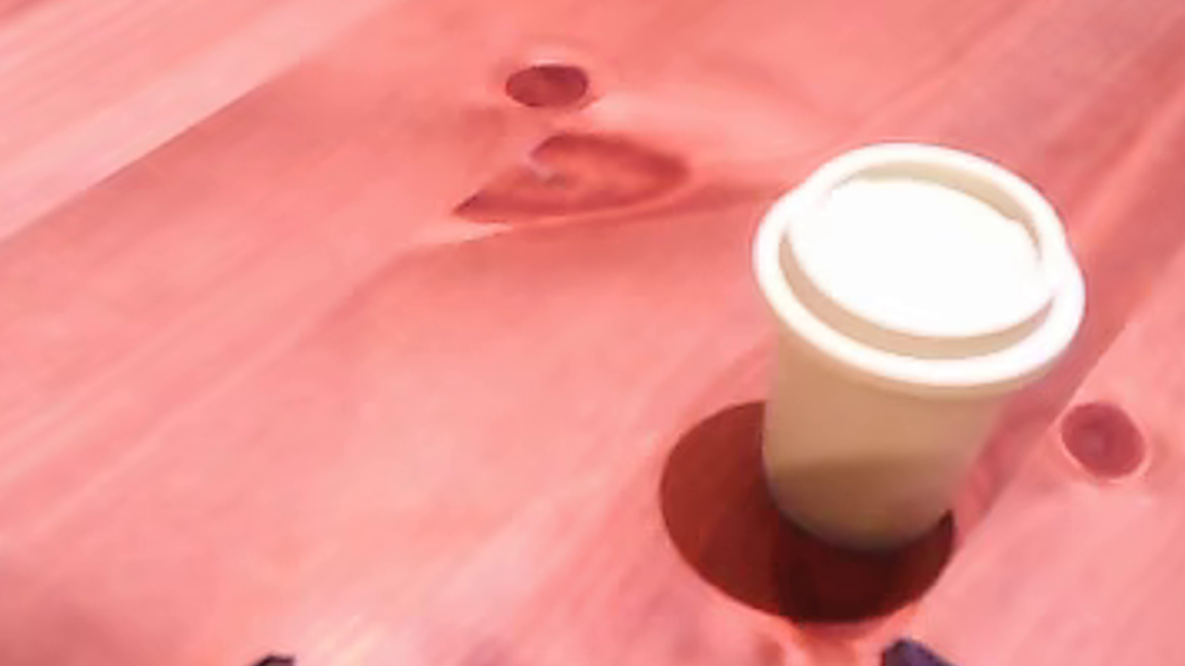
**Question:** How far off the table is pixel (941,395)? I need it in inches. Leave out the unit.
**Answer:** 1.4

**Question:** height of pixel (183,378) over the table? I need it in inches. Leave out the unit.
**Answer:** 0.0

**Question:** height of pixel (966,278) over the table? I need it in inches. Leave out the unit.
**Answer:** 1.6

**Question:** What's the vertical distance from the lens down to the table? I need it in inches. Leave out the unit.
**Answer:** 5.9

